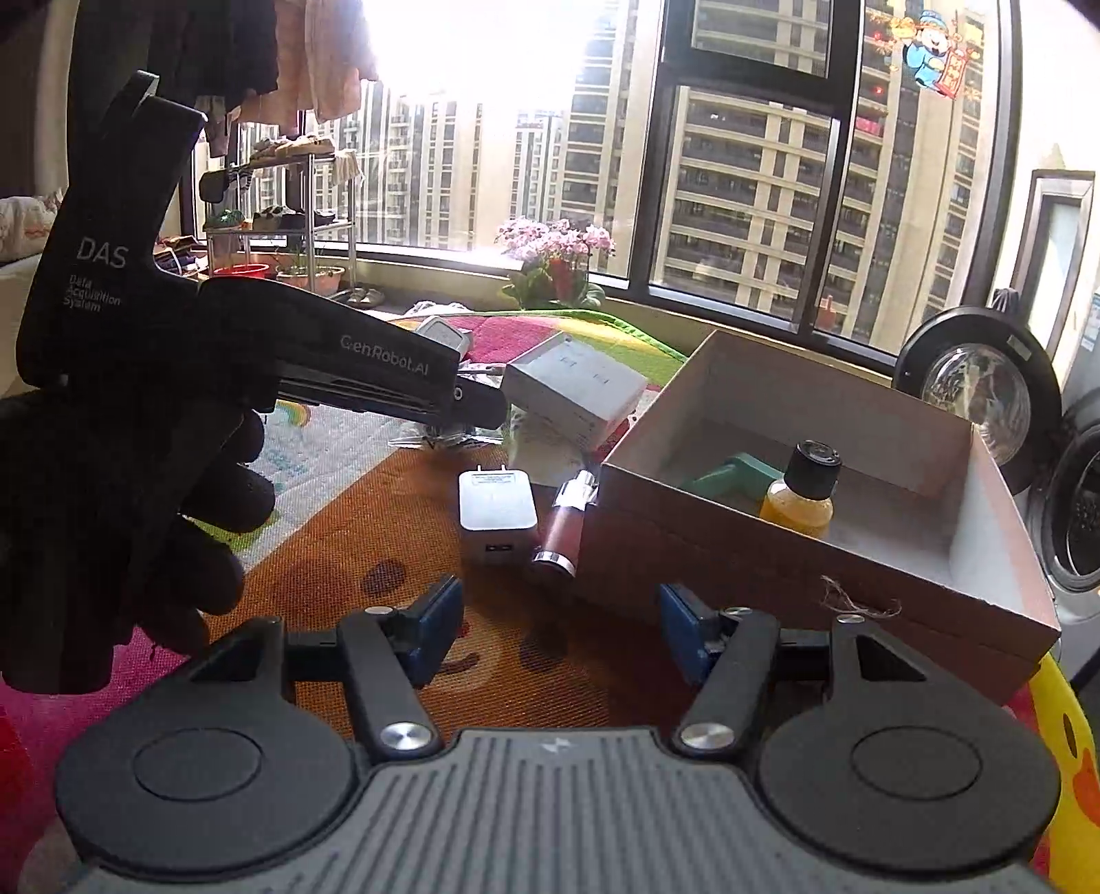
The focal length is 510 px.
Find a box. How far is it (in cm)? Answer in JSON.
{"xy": [563, 379], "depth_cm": 29.2}
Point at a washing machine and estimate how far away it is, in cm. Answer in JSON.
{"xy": [980, 364], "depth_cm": 94.9}
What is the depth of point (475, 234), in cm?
222.9
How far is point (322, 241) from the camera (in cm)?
233.8
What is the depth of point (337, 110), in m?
1.560
